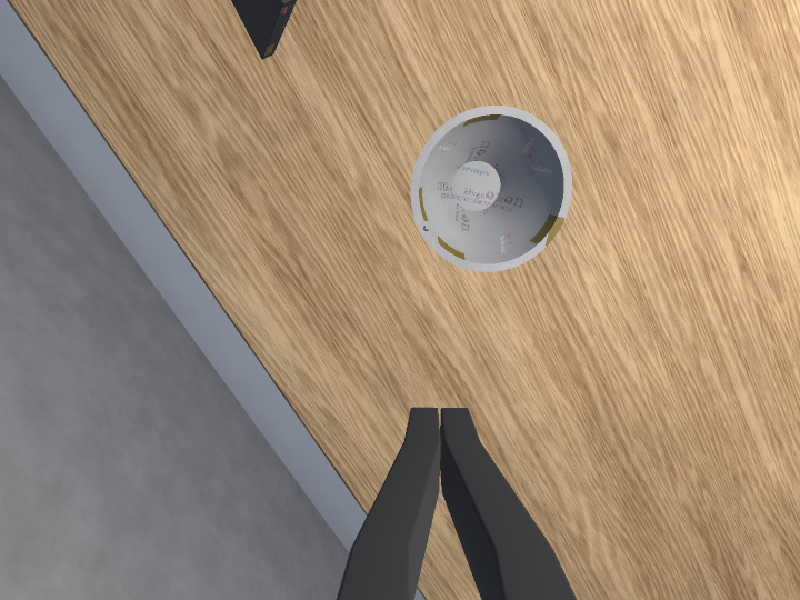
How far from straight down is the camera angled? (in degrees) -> 16
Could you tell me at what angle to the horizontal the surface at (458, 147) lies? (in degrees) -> 57
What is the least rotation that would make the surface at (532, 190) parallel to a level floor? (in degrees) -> 57
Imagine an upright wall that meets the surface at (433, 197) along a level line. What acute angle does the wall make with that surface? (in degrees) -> 32
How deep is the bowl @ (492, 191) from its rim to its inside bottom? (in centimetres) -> 4
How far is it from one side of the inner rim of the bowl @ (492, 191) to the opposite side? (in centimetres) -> 8
